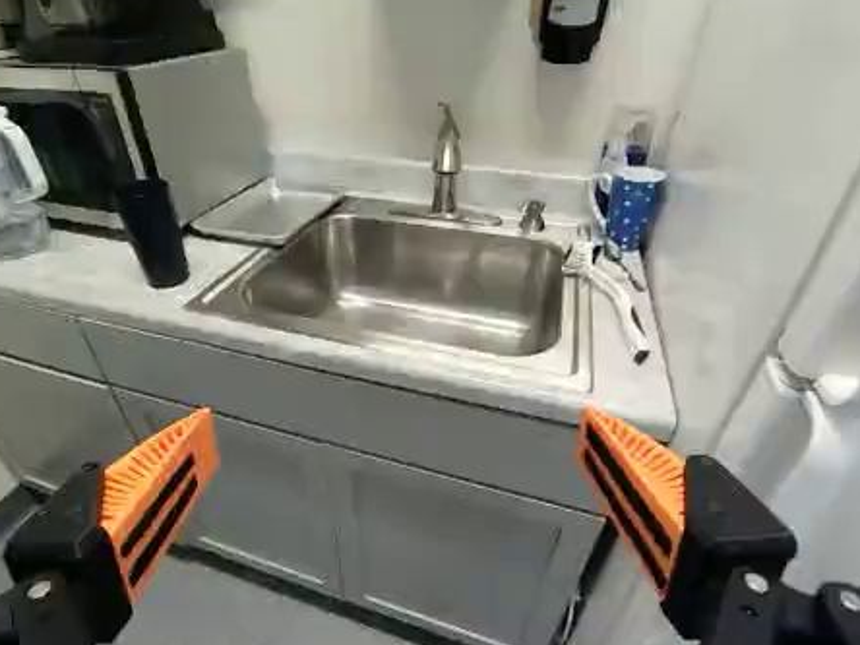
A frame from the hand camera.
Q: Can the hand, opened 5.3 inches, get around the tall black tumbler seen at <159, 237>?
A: Yes.
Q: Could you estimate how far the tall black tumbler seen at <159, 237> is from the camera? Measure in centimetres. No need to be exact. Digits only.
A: 77
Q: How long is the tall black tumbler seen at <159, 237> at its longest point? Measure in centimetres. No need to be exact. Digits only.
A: 19
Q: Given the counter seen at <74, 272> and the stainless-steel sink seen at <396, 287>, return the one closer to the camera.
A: counter
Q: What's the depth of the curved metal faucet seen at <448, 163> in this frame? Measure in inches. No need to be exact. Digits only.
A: 38
